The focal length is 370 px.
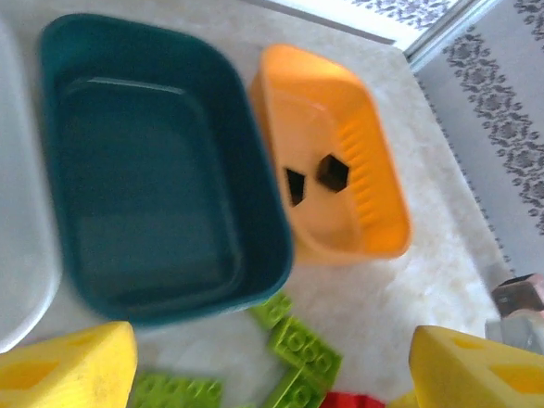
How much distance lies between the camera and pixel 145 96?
35.1 centimetres

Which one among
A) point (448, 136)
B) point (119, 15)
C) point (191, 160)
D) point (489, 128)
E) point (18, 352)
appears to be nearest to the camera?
point (18, 352)

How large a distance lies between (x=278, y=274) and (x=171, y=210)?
4.38 inches

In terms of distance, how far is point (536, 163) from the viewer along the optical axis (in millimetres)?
615

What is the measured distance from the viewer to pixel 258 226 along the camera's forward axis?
317mm

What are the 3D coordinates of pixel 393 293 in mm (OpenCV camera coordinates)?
(141, 104, 423)

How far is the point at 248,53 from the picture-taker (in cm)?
46.7

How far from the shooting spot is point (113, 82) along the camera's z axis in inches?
13.22

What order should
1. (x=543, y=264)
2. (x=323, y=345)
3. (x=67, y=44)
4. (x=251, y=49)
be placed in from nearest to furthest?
(x=67, y=44) < (x=323, y=345) < (x=251, y=49) < (x=543, y=264)

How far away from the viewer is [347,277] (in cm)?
39.5

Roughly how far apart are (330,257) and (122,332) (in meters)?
0.241

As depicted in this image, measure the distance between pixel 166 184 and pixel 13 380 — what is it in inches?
10.42

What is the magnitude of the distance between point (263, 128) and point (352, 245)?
0.171m

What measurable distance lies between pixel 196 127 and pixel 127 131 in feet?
0.226

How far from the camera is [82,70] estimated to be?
0.312 m

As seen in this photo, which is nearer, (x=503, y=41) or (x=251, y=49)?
(x=251, y=49)

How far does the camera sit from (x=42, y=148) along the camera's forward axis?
22.1 cm

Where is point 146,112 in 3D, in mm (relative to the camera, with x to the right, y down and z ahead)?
(-119, -86, 345)

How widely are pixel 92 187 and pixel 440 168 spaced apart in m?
0.532

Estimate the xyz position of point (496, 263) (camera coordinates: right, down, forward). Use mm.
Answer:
(356, 95, 573)

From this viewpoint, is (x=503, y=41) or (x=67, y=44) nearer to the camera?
(x=67, y=44)

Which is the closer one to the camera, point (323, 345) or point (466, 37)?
point (323, 345)

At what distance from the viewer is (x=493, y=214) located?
673mm
